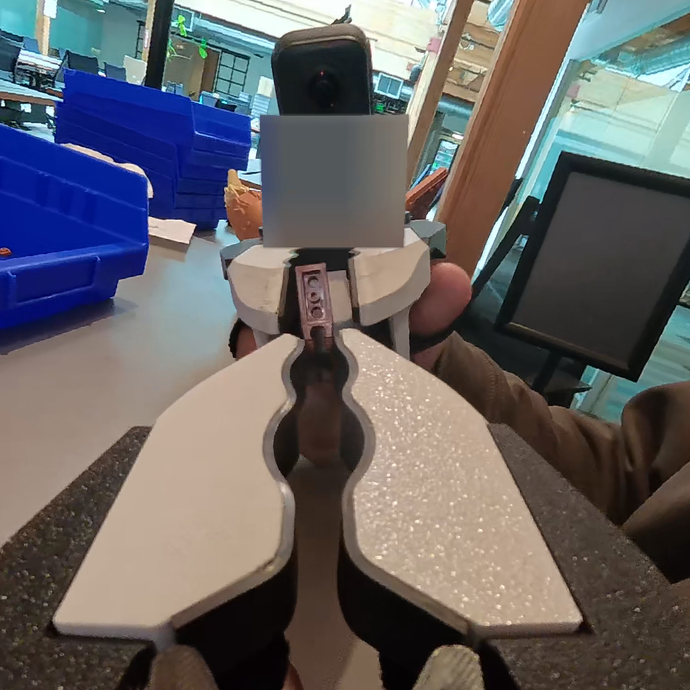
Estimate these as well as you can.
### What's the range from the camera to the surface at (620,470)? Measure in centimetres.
38 centimetres.

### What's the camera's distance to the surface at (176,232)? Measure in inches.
26 inches.

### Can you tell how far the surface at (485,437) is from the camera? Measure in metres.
0.09 metres.

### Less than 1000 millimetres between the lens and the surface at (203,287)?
Yes.

